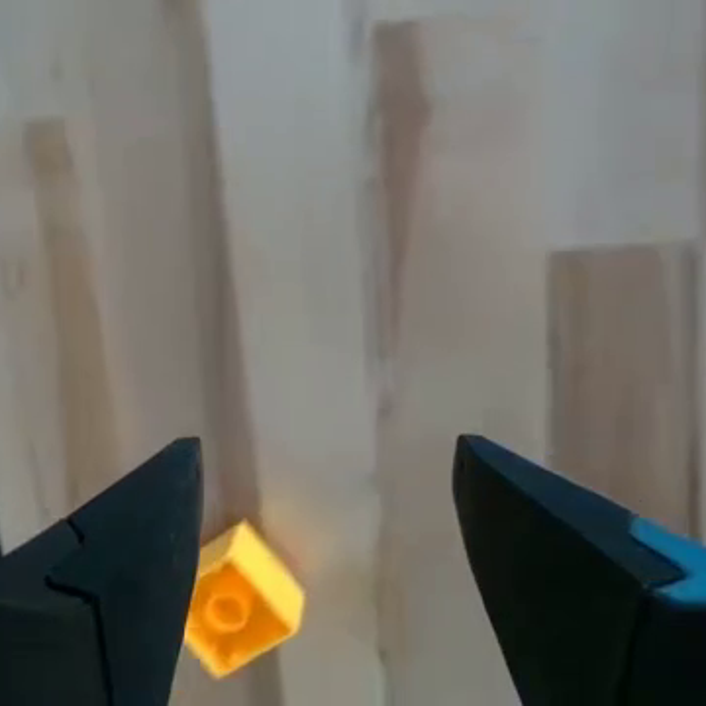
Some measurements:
**Question:** Identify whether the yellow-orange block seen at <240, 606> is left or right of the gripper in the image.
**Answer:** left

**Question:** What forward distance along the gripper's pointing direction separates the fingertips from the yellow-orange block seen at <240, 606> in centimetres?
**Answer:** 5.6

**Question:** Given the wrist camera frame, should the end effector be moved up or down to point directly at the yellow-orange block seen at <240, 606>?
**Answer:** down

